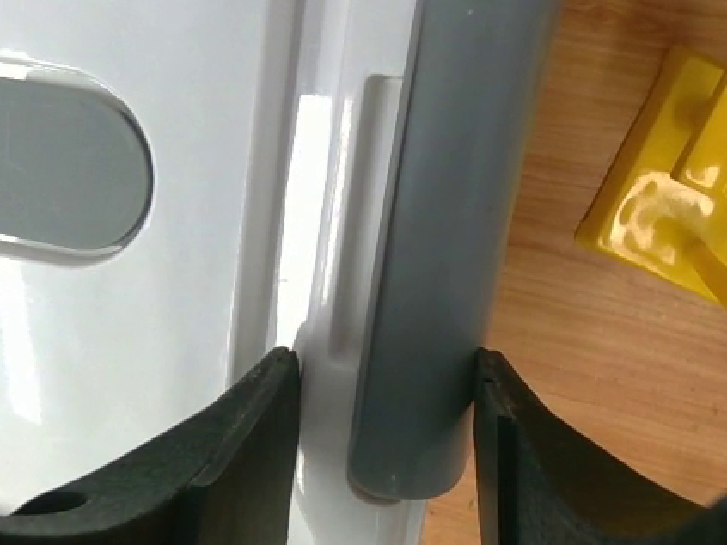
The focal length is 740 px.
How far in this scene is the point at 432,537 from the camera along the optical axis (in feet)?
1.055

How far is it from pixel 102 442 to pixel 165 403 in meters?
0.019

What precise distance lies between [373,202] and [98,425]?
0.252ft

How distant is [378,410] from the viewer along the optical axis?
0.139m

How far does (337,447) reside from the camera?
0.476ft

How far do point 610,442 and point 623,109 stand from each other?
132 mm

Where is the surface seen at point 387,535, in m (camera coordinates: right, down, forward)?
(0.005, 0.053, 0.148)

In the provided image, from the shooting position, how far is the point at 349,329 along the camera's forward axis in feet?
0.458

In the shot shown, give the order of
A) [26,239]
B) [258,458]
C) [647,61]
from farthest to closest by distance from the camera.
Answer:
[647,61] → [26,239] → [258,458]

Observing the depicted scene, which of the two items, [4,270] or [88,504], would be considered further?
[4,270]

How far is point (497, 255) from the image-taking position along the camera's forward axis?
0.444ft

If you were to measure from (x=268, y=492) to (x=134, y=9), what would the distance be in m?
0.088

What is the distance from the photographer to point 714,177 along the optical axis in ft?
0.580

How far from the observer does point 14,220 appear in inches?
5.97

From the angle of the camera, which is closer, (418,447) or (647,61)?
(418,447)

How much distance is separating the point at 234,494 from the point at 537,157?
21.3 cm

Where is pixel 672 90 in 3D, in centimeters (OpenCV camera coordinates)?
(10.6, -6.2, 24.5)

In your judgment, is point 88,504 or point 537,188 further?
point 537,188

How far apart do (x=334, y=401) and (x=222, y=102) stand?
2.34 inches

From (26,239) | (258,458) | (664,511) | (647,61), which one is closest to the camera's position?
(664,511)

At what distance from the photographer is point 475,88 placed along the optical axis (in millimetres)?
123

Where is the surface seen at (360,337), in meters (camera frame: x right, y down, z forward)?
(0.000, 0.012, 0.140)

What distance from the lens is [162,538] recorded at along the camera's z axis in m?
0.067
